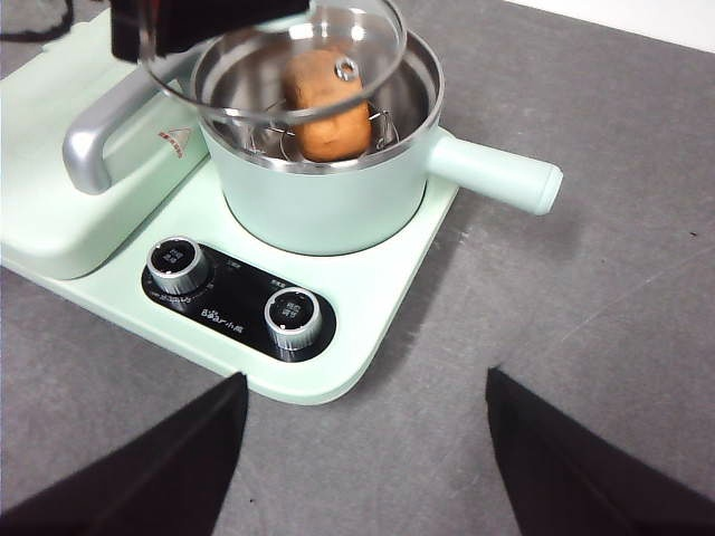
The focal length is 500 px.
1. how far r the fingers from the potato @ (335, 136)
222 mm
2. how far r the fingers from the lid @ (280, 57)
293 mm
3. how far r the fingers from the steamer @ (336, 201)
191 mm
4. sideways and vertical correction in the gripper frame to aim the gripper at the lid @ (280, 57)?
left 60 mm and up 80 mm
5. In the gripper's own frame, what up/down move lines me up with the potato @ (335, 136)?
up 34 mm
